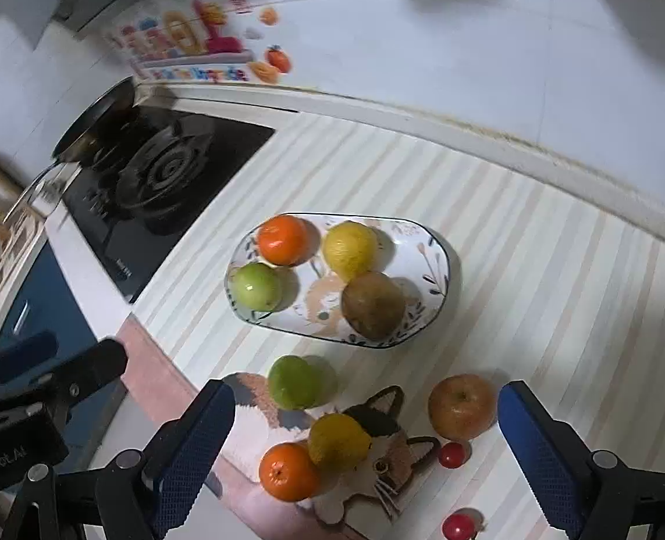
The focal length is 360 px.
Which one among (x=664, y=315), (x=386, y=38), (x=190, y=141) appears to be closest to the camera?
(x=664, y=315)

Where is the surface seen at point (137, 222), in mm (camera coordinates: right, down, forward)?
(-387, -97, 633)

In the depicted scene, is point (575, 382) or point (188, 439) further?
point (575, 382)

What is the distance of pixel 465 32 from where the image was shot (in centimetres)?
31.3

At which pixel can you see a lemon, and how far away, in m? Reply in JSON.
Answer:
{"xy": [340, 440], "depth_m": 0.294}

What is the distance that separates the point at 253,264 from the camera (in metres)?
0.413

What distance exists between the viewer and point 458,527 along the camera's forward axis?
0.246 meters

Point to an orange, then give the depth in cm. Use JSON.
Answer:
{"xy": [289, 471], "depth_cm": 29.6}

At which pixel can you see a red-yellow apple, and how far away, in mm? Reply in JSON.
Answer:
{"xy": [462, 406], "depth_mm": 270}

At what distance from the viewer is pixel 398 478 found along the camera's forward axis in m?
0.303

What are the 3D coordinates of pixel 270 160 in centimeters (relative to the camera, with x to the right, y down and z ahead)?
(-10.7, -18.5, 58.3)

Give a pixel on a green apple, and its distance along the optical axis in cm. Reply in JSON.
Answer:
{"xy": [295, 382], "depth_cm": 34.0}

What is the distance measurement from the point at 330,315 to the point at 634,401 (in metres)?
0.354

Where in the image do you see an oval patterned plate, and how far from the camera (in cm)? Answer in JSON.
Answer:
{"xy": [440, 263], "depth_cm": 37.3}

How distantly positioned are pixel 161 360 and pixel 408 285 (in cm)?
35.3

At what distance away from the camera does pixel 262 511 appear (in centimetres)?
32.3

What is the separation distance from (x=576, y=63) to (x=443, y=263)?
26.4 cm

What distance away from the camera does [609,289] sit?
12.48 inches

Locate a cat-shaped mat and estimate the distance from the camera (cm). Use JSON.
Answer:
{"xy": [391, 452], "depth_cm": 31.8}

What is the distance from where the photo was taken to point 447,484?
0.937ft

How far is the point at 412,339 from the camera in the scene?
1.208 feet

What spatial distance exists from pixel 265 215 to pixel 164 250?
0.194 meters

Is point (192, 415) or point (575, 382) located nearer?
point (192, 415)
